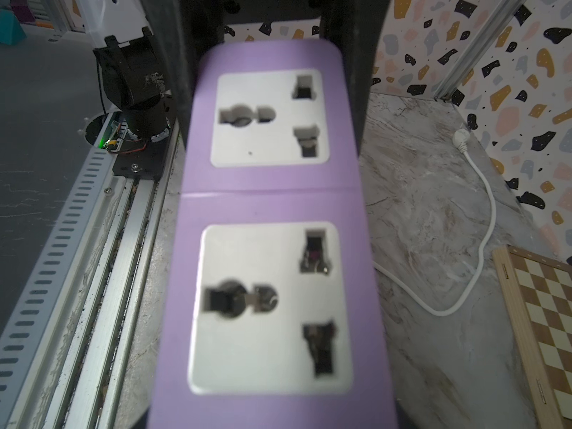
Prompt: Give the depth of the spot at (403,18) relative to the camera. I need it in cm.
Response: The estimated depth of the spot at (403,18) from the camera is 60.6cm.

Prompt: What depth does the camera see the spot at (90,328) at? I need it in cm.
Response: Measured from the camera, the spot at (90,328) is 27.0cm away.

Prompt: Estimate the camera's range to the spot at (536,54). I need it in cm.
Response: The camera is separated from the spot at (536,54) by 54.8cm.

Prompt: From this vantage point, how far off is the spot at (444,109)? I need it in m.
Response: The distance between the lens and the spot at (444,109) is 0.689m.

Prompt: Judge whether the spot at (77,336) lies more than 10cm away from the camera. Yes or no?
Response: Yes

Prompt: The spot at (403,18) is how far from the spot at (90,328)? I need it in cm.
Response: The distance of the spot at (90,328) from the spot at (403,18) is about 84.4cm.

